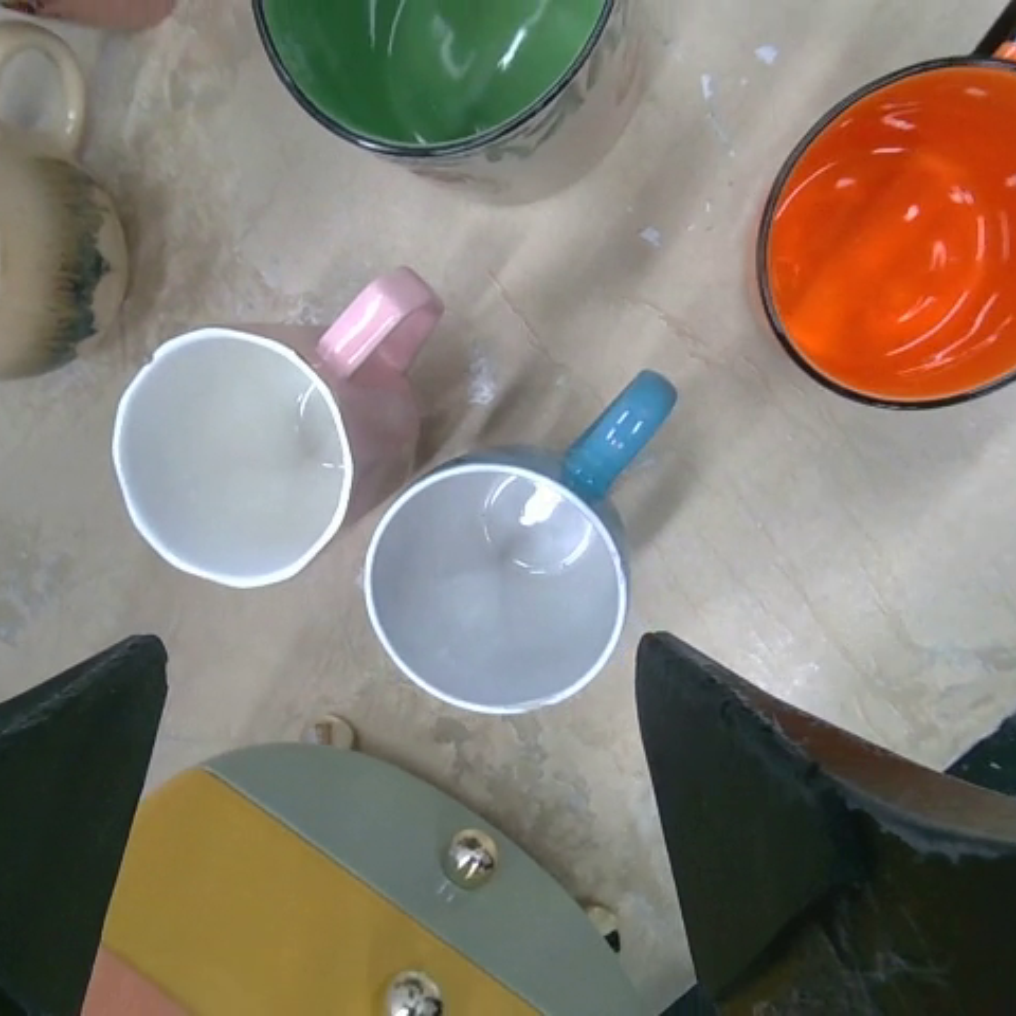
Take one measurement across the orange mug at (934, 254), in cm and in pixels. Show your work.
Real span ≈ 8.8 cm
Edge pixels: (934, 60), (934, 405)
Apparent span = 405 − 60 = 345 px
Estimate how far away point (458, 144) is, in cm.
22.0
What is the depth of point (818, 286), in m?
0.295
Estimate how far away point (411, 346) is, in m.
0.299
